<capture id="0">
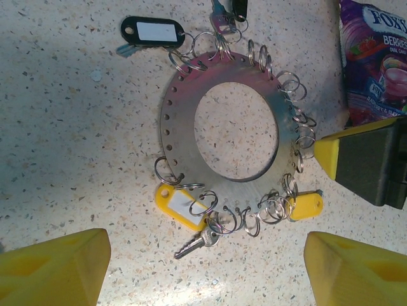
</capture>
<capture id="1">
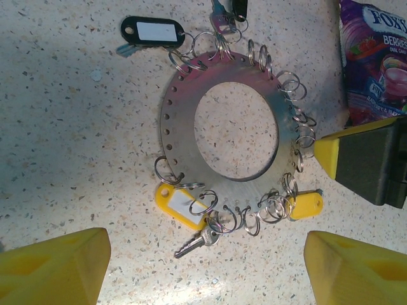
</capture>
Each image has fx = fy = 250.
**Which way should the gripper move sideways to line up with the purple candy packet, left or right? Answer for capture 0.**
Right.

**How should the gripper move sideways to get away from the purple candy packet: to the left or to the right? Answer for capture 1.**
Left.

